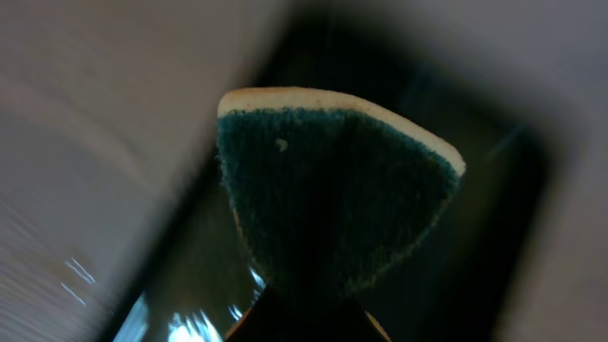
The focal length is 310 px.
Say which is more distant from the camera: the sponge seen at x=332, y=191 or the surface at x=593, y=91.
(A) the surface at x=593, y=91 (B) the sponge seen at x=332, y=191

A

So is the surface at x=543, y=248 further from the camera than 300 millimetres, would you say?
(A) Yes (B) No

B

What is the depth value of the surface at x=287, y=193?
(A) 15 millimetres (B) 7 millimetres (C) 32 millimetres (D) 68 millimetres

D

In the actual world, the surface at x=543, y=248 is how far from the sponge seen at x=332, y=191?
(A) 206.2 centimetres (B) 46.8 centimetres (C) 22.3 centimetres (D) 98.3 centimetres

C

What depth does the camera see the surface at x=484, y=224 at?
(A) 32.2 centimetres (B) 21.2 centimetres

B

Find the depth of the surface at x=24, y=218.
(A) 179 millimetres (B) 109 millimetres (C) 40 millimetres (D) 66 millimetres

A

